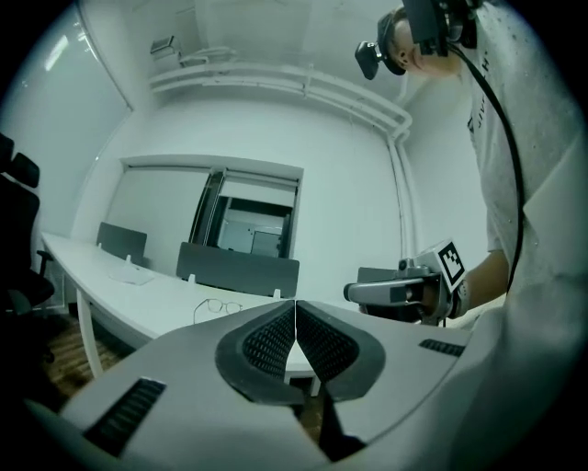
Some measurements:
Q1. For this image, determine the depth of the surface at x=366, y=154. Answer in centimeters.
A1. 139.1 centimeters.

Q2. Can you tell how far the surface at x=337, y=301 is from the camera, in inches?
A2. 38.8 inches.

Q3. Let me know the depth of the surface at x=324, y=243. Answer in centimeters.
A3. 105.6 centimeters.

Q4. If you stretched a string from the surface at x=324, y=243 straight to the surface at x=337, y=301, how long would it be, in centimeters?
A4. 46.5 centimeters.

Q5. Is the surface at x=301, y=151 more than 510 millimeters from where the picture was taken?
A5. Yep.

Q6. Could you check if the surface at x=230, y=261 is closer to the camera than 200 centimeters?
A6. Yep.

